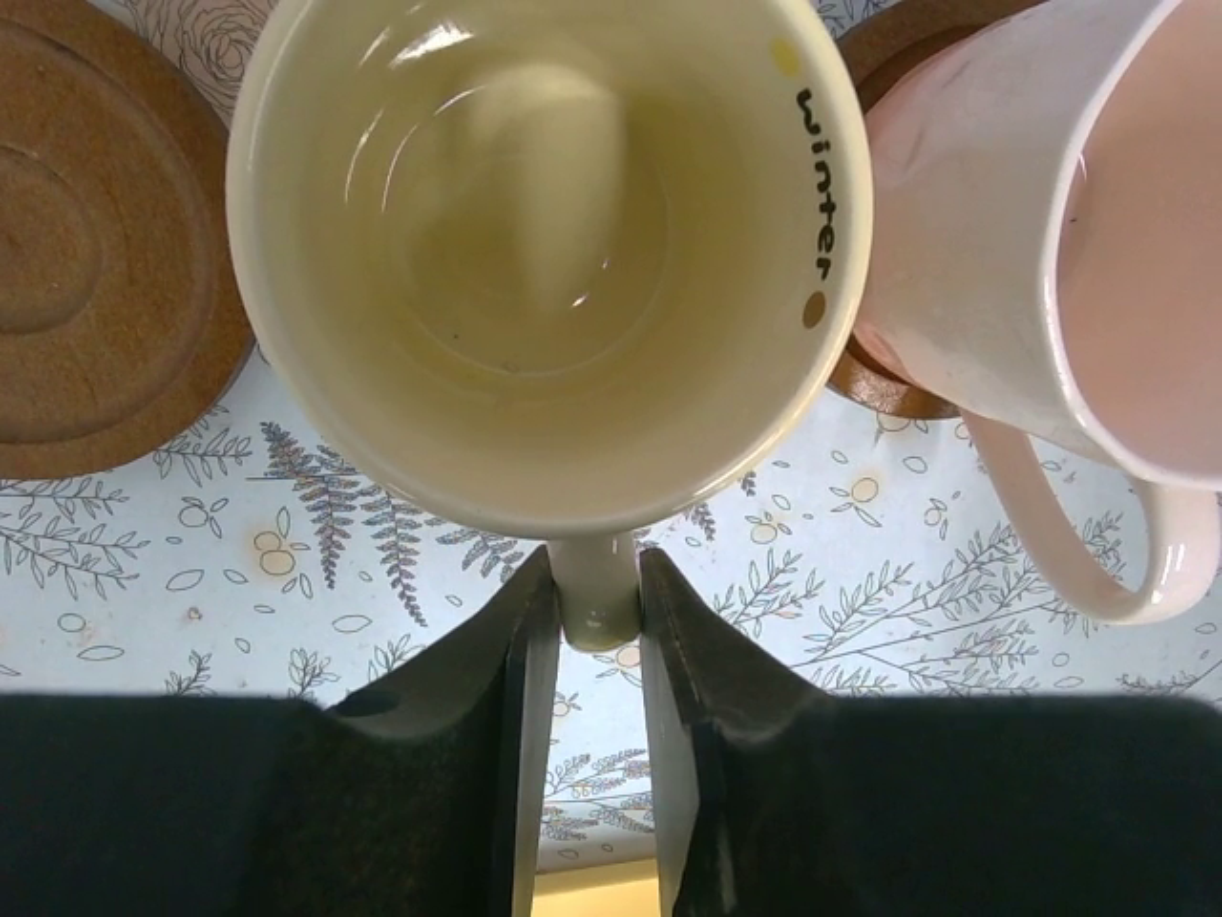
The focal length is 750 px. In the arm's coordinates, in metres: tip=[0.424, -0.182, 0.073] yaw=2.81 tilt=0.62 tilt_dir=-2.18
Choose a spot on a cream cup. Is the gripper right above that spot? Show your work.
Cream cup: at (545, 251)
Spot straight below the gripper: (596, 561)
Offset right in the image ≈ -0.007 m
Offset up in the image ≈ 0.060 m
Image right, in the arm's axes = (cos(yaw), sin(yaw)) = (cos(2.81), sin(2.81)) = (-0.946, 0.326)
Image up, in the arm's axes = (-sin(yaw), cos(yaw)) = (-0.326, -0.946)
Move = offset right × image right + offset up × image up = -0.007 × (-0.946, 0.326) + 0.060 × (-0.326, -0.946) = (-0.013, -0.059) m
Goal = tip + move = (0.424, -0.182) + (-0.013, -0.059) = (0.411, -0.241) m
Distance to move = √((-0.013)² + (-0.059)²) = 0.060 m
Lined up (within 0.02 m)? 0.060 ≥ 0.02, so no
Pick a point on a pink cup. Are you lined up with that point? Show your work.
Pink cup: at (1041, 230)
Spot straight below the gripper: (596, 561)
Offset right in the image ≈ 0.061 m
Offset up in the image ≈ 0.063 m
Image right, in the arm's axes = (cos(yaw), sin(yaw)) = (cos(2.81), sin(2.81)) = (-0.946, 0.326)
Image up, in the arm's axes = (-sin(yaw), cos(yaw)) = (-0.326, -0.946)
Move = offset right × image right + offset up × image up = 0.061 × (-0.946, 0.326) + 0.063 × (-0.326, -0.946) = (-0.078, -0.040) m
Goal = tip + move = (0.424, -0.182) + (-0.078, -0.040) = (0.346, -0.222) m
Distance to move = √((-0.078)² + (-0.040)²) = 0.088 m
Lined up (within 0.02 m)? 0.088 ≥ 0.02, so no
